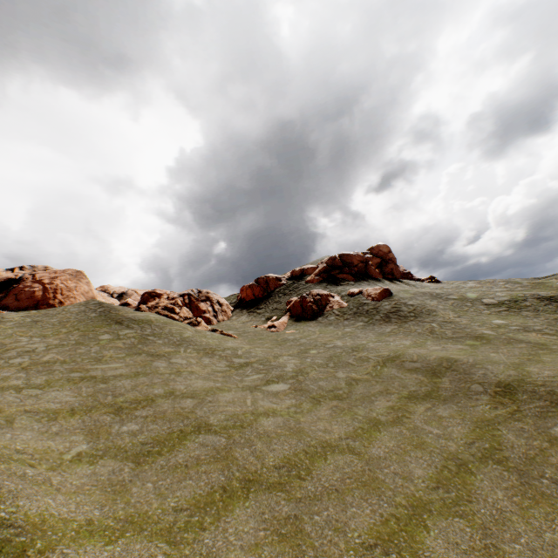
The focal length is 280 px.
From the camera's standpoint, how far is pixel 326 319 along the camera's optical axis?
30.5m

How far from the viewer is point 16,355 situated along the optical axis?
52.6 feet

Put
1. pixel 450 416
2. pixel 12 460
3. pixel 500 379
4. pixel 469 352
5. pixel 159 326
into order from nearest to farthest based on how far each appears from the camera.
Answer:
pixel 12 460 → pixel 450 416 → pixel 500 379 → pixel 469 352 → pixel 159 326

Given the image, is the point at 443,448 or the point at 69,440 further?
the point at 443,448

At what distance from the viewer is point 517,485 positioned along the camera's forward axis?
8.07m

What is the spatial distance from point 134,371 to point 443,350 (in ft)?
63.1

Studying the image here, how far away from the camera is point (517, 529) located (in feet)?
22.0

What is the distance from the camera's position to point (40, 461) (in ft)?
25.1

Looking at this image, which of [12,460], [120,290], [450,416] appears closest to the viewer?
[12,460]

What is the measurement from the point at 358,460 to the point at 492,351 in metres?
13.7

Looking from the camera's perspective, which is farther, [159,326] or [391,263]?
[391,263]

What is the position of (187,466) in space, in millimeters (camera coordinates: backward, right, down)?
(-8508, -2805, 5729)

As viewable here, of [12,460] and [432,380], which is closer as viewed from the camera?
[12,460]

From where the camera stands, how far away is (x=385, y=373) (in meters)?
16.4

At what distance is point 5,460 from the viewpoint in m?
7.02

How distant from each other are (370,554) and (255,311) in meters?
34.6

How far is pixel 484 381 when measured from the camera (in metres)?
13.8

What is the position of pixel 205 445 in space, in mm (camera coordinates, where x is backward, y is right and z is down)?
(-9562, -2525, 5693)

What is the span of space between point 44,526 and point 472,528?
9.48 meters

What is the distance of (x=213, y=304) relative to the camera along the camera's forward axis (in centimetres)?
3872

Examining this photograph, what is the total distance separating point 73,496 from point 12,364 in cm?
1205

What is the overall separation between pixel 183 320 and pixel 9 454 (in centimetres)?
2235

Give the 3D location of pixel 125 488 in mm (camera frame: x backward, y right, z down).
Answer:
(-7395, -4055, 5557)
